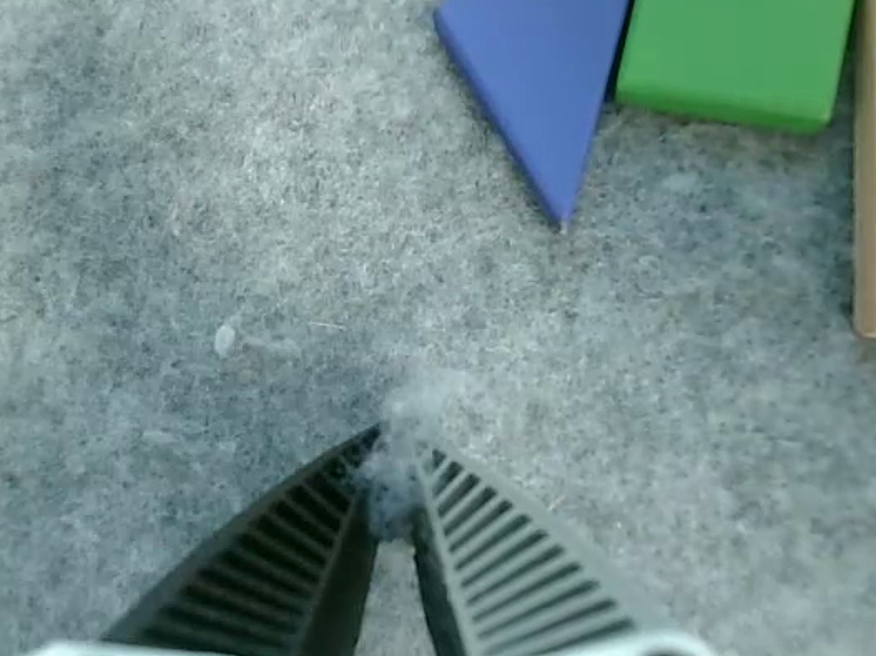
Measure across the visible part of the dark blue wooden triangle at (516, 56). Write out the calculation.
True size: about 3.2 cm
Edge pixels: (441, 38), (612, 79)
Apparent size = sqrt((612 - 441)^2 + (79 - 38)^2) = 176 px
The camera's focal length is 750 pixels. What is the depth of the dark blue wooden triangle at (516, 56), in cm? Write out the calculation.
Depth = focal length * true size / apparent size = 750 * 3.2 / 176 = 13.6 cm
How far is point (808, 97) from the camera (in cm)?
12.5
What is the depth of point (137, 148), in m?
0.156
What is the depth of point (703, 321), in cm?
13.0
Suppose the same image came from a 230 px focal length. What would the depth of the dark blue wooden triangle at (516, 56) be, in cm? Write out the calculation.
Depth = focal length * true size / apparent size = 230 * 3.2 / 176 = 4.2 cm
